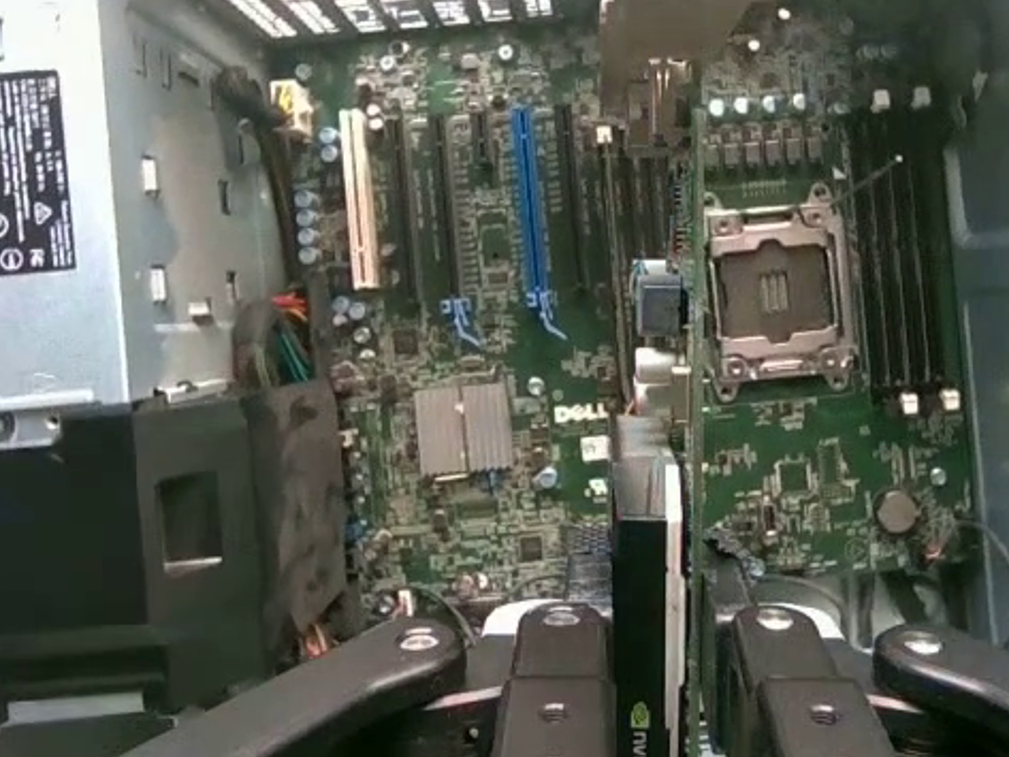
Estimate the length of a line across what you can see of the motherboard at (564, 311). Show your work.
Physical size ≈ 30.8 cm
Opposite edges: (330, 341), (948, 262)
Size in the image = √((948 - 330)² + (341 - 262)²) = 623 px
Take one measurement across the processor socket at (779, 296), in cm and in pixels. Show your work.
Physical size ≈ 8.4 cm
Opposite edges: (771, 208), (788, 377)
Size in the image = √((788 - 771)² + (377 - 208)²) = 170 px
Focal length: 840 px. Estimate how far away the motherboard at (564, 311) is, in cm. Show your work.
Depth = focal length · physical size / size in the image = 840 · 30.8 / 623 = 41.5 cm
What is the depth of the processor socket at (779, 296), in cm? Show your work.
Depth = focal length · physical size / size in the image = 840 · 8.4 / 170 = 41.5 cm
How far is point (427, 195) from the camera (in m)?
0.413
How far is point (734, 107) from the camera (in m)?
0.414
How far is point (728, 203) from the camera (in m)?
0.416
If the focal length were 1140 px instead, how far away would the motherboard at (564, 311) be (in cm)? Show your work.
Depth = focal length · physical size / size in the image = 1140 · 30.8 / 623 = 56.4 cm
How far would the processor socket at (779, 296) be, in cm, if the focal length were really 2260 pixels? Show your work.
Depth = focal length · physical size / size in the image = 2260 · 8.4 / 170 = 111.7 cm
